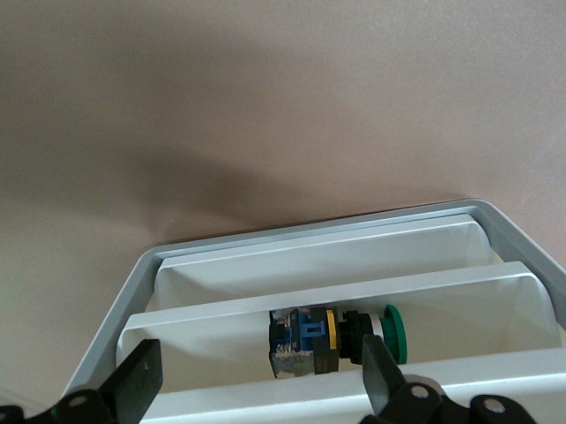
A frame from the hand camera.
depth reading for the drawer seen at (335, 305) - 20.6 cm.
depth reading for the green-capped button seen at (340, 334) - 19.6 cm.
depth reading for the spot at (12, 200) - 27.5 cm.
